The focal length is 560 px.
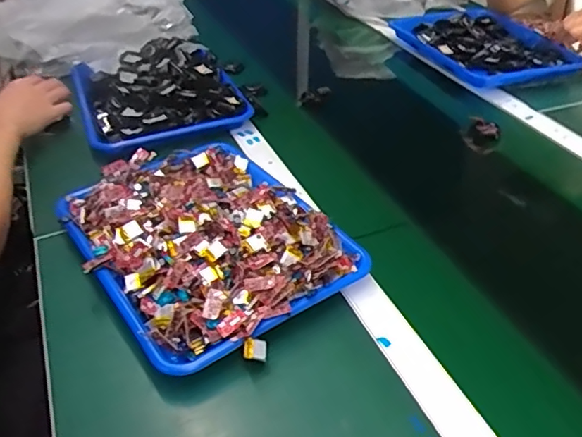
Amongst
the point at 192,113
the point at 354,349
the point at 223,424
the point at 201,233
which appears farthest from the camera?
the point at 192,113

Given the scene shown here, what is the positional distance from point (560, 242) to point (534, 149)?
0.212 m

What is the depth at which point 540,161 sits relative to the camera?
123.4 centimetres

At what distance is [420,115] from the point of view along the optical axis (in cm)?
132.2

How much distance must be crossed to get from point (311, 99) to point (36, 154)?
0.433m

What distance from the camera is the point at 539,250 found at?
128.6 cm

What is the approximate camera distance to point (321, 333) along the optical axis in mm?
543

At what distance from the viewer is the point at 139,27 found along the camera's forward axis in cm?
103.9

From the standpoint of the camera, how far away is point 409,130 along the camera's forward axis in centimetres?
134.4

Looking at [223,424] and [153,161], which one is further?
[153,161]

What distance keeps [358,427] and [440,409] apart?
0.082 meters

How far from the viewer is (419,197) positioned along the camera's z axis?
1.402 m

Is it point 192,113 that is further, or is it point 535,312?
point 535,312

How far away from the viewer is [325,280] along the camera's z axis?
1.855 ft

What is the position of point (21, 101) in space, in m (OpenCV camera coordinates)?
(-0.386, -0.168, 0.805)

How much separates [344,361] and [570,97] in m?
0.707

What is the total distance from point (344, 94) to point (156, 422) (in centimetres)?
107.3

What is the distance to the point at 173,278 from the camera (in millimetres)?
565

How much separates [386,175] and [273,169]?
657 millimetres

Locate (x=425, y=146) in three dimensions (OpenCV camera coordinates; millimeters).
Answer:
(325, -174, 1351)

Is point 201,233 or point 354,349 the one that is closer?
point 354,349

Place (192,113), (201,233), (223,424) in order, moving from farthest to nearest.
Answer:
(192,113)
(201,233)
(223,424)

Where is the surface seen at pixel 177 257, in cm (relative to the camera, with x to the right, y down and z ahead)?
(-11.6, 4.0, 57.5)
